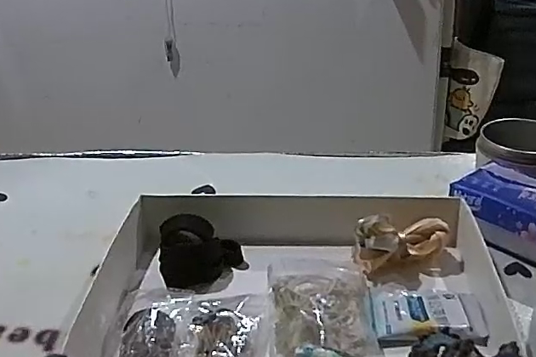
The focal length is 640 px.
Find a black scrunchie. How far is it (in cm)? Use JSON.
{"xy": [195, 249], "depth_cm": 56.9}
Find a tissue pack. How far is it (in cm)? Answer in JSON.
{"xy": [510, 204], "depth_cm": 59.3}
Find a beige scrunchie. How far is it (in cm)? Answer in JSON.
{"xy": [399, 240], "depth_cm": 58.8}
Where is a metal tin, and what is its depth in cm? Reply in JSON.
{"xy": [527, 149], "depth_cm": 73.5}
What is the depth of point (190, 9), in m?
1.336
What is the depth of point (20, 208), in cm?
70.8
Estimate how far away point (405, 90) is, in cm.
141.7
